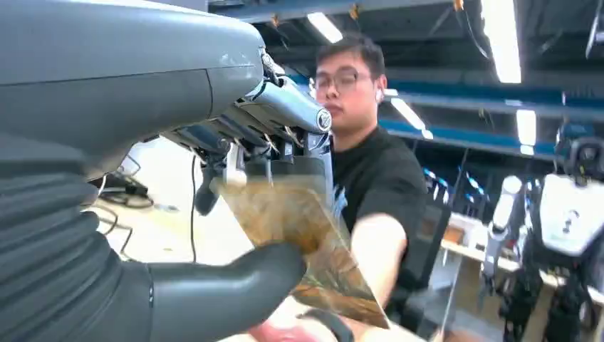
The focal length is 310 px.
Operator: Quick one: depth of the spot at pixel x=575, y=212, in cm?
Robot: Roughly 127.1 centimeters.
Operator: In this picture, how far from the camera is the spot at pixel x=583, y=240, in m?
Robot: About 1.256 meters from the camera.
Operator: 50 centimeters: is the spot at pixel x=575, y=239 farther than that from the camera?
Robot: Yes.
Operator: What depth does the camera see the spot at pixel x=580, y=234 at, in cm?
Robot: About 126.1 centimeters.
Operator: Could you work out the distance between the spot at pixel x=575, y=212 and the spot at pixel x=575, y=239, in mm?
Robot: Straight line: 111 millimeters.
